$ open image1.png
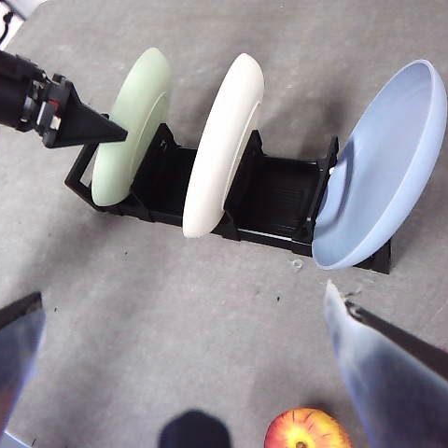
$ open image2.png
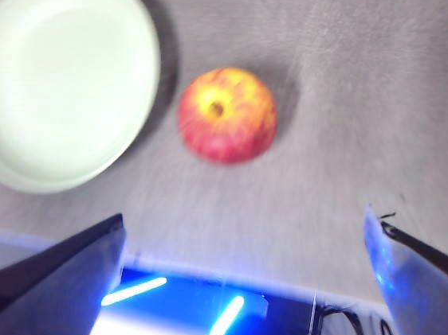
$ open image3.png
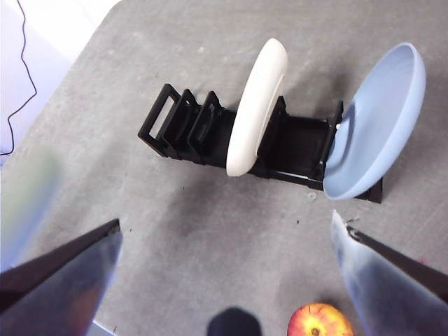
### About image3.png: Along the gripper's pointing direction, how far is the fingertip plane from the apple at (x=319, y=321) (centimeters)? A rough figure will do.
14 cm.

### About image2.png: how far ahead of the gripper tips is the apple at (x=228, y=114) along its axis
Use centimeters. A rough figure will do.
13 cm.

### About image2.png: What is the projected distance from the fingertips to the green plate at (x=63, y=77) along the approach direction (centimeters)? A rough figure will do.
24 cm.

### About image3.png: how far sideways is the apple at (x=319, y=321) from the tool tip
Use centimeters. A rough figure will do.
Right: 10 cm.

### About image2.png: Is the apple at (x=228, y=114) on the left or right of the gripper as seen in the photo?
Left.

